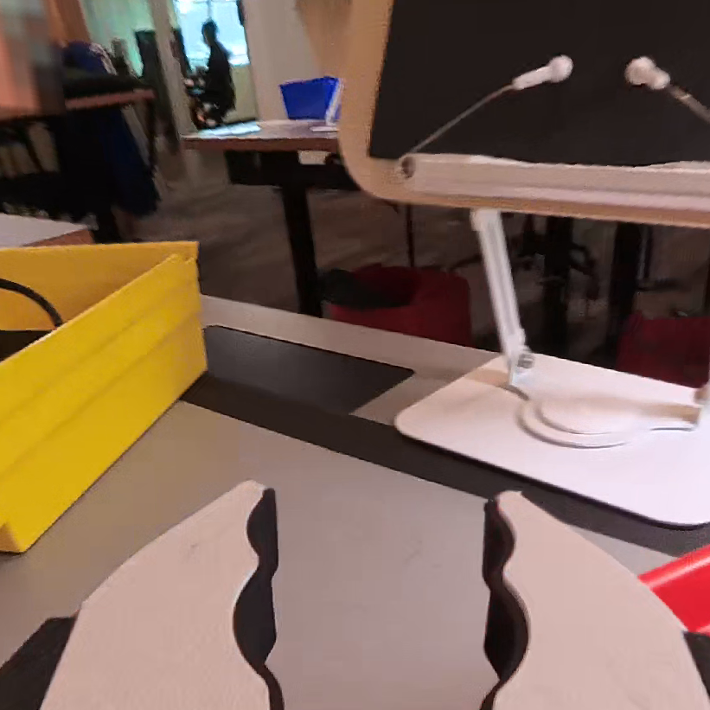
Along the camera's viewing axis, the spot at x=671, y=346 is 185.3 centimetres out.
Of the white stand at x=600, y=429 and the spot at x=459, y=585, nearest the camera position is the spot at x=459, y=585.
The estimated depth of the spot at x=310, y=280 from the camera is 282.2 centimetres.
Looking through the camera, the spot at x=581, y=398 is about 48.0 centimetres away.
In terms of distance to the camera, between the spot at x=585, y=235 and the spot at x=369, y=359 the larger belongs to the spot at x=585, y=235.
